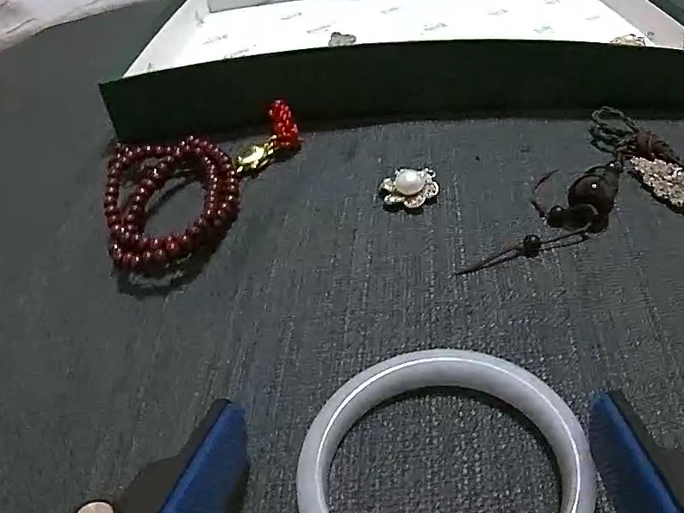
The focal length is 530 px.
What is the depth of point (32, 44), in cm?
42.7
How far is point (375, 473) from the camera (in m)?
0.119
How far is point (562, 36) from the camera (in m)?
0.309
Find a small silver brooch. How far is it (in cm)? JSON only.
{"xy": [409, 186], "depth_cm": 18.8}
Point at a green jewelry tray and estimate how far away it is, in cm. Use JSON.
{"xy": [543, 42], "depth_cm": 21.4}
